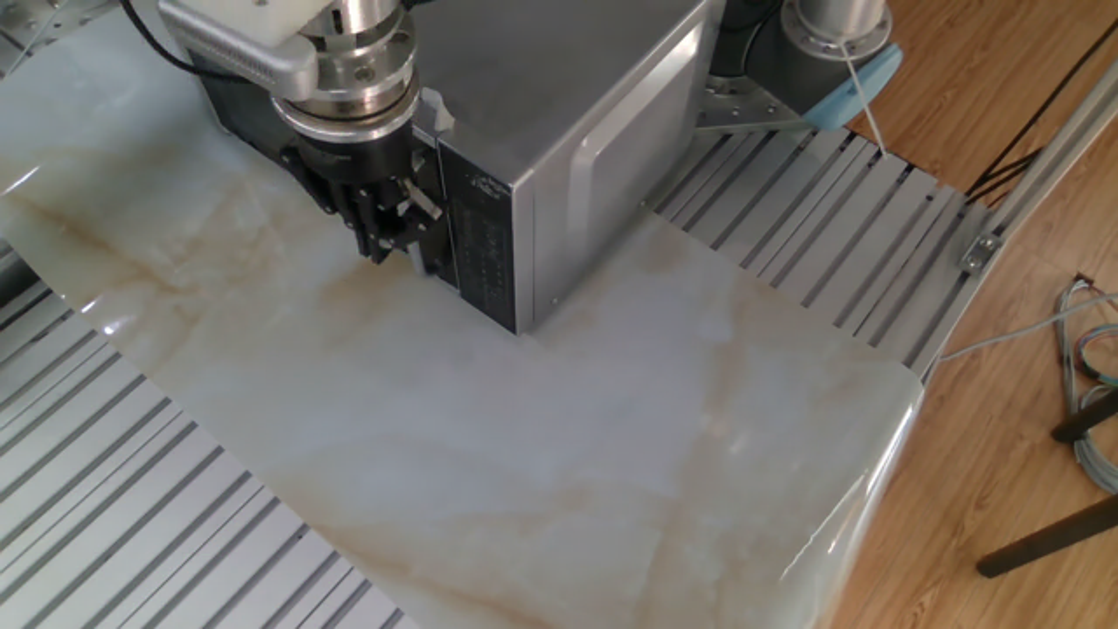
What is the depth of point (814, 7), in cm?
79.9
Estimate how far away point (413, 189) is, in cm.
55.0
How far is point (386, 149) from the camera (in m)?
0.505
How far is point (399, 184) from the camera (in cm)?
53.7
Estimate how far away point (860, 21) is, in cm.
79.3
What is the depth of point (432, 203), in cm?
55.6
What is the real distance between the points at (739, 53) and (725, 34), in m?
0.027
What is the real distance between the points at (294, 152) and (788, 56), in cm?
55.0
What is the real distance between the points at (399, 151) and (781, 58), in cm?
53.3
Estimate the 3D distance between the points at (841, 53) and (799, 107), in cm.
8.9
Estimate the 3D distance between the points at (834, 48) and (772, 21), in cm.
9.3
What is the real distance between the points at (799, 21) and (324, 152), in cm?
55.4
